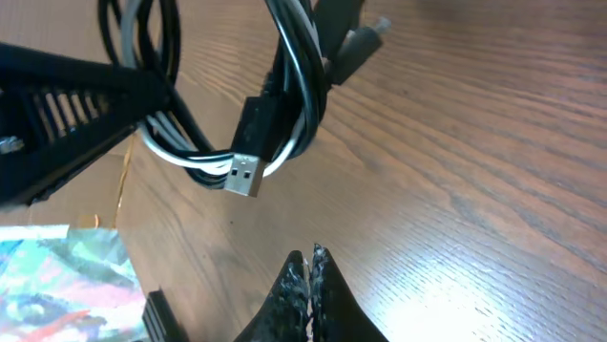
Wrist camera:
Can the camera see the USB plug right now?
Yes
